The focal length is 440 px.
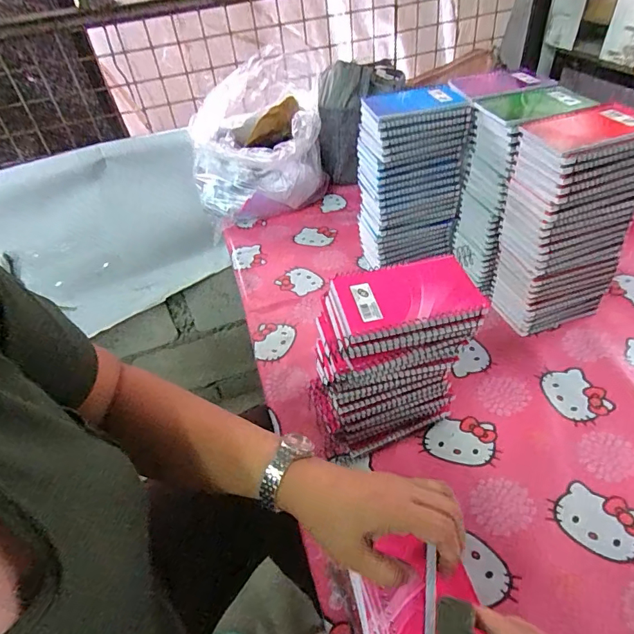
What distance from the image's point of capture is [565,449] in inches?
20.82

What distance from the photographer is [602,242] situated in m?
0.58

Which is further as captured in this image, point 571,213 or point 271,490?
point 571,213

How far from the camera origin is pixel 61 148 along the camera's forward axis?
95.7 cm

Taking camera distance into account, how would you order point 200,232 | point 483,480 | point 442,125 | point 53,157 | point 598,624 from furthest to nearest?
point 200,232
point 53,157
point 442,125
point 483,480
point 598,624

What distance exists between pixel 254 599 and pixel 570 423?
824mm

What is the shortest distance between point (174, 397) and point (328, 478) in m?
0.16

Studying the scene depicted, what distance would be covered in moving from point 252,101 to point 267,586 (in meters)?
1.11

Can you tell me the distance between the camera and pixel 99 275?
3.656 feet

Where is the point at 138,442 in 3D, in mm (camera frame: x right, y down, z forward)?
(-154, 108, 383)

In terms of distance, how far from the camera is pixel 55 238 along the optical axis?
1044 millimetres

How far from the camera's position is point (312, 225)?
3.068 feet

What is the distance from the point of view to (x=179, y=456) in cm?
38.1

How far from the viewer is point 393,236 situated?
718 millimetres

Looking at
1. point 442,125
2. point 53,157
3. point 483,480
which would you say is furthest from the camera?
point 53,157

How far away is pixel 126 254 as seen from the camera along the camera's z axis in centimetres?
111.4

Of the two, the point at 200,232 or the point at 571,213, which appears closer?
the point at 571,213

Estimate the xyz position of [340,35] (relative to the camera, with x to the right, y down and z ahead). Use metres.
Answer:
(0.053, -0.640, 1.012)

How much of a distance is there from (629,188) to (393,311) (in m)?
0.35

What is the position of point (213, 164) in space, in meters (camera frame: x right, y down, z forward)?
(-0.222, -0.327, 0.956)

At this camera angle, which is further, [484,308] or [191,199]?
[191,199]

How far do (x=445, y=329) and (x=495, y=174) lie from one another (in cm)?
31.0

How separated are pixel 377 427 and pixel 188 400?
0.745 feet
